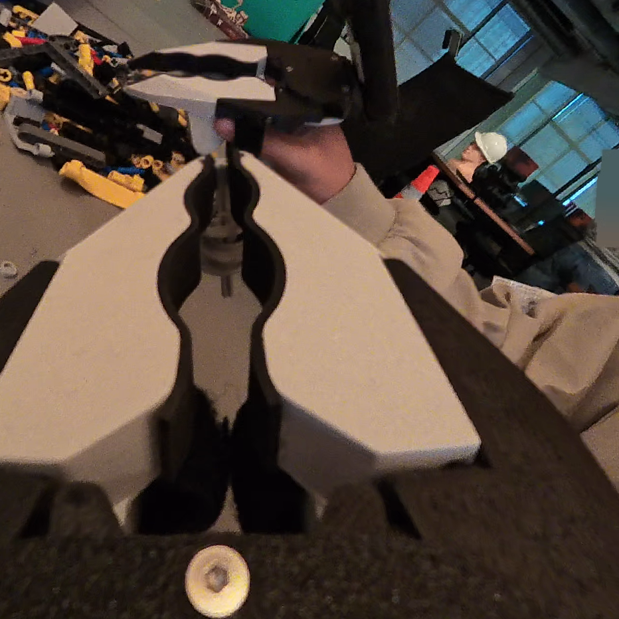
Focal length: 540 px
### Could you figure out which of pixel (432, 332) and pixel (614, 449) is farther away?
Pixel (614, 449).

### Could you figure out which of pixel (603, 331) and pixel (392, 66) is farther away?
Pixel (603, 331).

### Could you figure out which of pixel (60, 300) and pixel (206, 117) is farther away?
Pixel (206, 117).

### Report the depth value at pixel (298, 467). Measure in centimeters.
7.9 cm.

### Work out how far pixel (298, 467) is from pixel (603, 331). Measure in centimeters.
44.2 cm.

